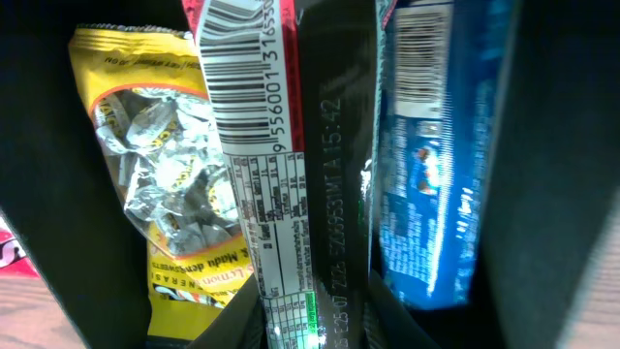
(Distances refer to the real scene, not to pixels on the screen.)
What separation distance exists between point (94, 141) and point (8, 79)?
4.1cm

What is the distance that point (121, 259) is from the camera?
15.9cm

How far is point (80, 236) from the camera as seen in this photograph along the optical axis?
13.4 centimetres

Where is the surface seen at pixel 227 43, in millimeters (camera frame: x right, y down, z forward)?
(-14, -22, 51)

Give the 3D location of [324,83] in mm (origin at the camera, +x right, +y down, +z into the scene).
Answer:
(2, -16, 55)

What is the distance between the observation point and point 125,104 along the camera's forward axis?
0.410 feet

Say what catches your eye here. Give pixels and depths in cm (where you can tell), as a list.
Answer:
- yellow packet (166, 184): 13.2 cm
- barcode (242, 95): 5.4 cm
- blue packet (426, 165)

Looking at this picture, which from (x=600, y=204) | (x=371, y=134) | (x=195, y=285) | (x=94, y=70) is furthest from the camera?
(x=195, y=285)

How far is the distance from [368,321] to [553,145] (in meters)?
0.096

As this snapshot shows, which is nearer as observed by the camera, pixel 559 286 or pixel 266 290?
pixel 266 290

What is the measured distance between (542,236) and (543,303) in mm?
29

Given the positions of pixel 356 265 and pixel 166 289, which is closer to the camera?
pixel 356 265

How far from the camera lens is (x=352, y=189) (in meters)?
0.064

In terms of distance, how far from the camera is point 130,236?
0.545ft

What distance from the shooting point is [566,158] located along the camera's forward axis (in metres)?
0.108

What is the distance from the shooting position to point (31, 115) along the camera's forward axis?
0.365 feet

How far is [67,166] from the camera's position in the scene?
126mm
